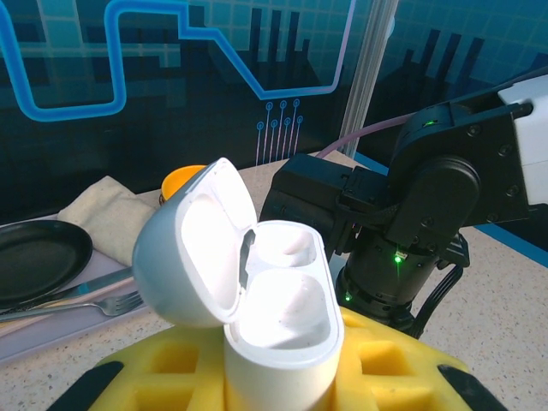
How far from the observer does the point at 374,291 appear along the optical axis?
0.773 ft

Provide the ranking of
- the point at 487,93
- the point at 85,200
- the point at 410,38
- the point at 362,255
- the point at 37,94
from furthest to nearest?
the point at 410,38, the point at 85,200, the point at 37,94, the point at 362,255, the point at 487,93

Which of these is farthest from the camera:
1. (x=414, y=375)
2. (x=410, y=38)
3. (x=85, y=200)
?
(x=410, y=38)

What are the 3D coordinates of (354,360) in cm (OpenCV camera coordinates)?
(1.5, 2.9, 6.3)

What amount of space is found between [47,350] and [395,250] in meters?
0.345

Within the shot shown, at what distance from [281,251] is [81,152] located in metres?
0.499

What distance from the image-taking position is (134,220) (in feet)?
1.517

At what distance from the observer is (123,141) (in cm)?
52.4

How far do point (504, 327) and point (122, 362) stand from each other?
1.665 feet

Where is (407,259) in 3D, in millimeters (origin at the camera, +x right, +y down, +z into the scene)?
(85, 35, 212)

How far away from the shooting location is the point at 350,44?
728 millimetres

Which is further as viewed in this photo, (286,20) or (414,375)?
(286,20)

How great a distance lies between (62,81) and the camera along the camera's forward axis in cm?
43.3

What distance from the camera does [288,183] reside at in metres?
0.232

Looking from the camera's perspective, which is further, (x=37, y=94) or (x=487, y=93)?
(x=37, y=94)

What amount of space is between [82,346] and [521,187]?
393mm

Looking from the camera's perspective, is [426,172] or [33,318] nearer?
[426,172]

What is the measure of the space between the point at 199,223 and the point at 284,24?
0.631m

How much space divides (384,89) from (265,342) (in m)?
0.807

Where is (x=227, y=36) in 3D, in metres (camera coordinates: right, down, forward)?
(-0.077, -0.277, 0.545)

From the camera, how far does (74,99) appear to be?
0.452 m

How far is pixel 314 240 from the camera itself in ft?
0.305

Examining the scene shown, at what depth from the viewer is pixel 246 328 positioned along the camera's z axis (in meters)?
0.062
